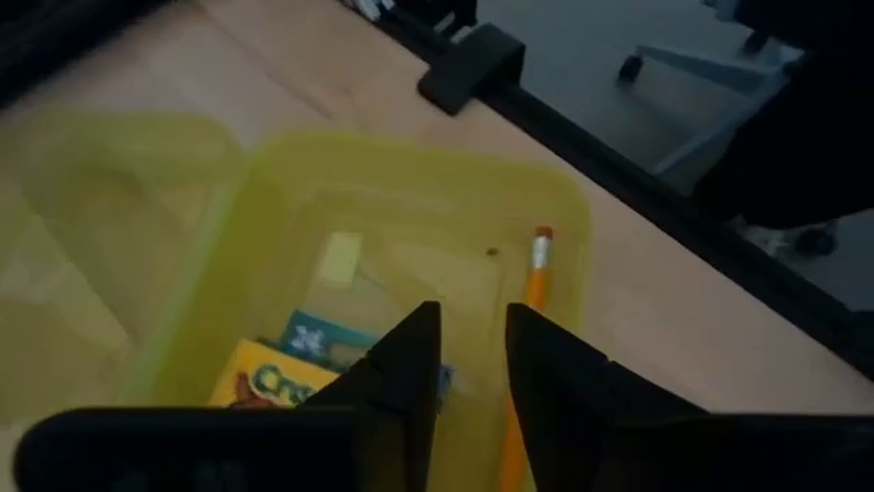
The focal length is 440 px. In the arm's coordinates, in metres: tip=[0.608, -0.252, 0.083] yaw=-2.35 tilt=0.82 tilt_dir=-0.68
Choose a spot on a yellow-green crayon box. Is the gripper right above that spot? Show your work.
Yellow-green crayon box: pixel (268, 380)
Spot straight below the gripper: (486, 381)
Offset right in the image: about -0.074 m
Offset up in the image: about -0.003 m
Image right, in the arm's axes = (cos(yaw), sin(yaw)) = (cos(-2.35), sin(-2.35)) = (-0.703, -0.711)
Image up, in the arm's axes = (-sin(yaw), cos(yaw)) = (0.711, -0.703)
Move = offset right * image right + offset up * image up = -0.074 * (-0.703, -0.711) + (-0.003) * (0.711, -0.703) = (0.050, 0.055) m
New position = tip + move = (0.608, -0.252) + (0.050, 0.055) = (0.658, -0.197) m
Distance to move = sqrt(0.050^2 + 0.055^2) = 0.074 m
Lined up (within 0.02 m)? 0.074 >= 0.02, so no
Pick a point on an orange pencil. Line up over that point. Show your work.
Orange pencil: pixel (538, 294)
Spot straight below the gripper: (486, 381)
Offset right in the image: about 0.024 m
Offset up in the image: about 0.035 m
Image right, in the arm's axes = (cos(yaw), sin(yaw)) = (cos(-2.35), sin(-2.35)) = (-0.703, -0.711)
Image up, in the arm's axes = (-sin(yaw), cos(yaw)) = (0.711, -0.703)
Move = offset right * image right + offset up * image up = 0.024 * (-0.703, -0.711) + 0.035 * (0.711, -0.703) = (0.008, -0.042) m
New position = tip + move = (0.608, -0.252) + (0.008, -0.042) = (0.616, -0.294) m
Distance to move = sqrt(0.008^2 + (-0.042)^2) = 0.043 m
Already lined up (within 0.02 m)? 0.043 >= 0.02, so no
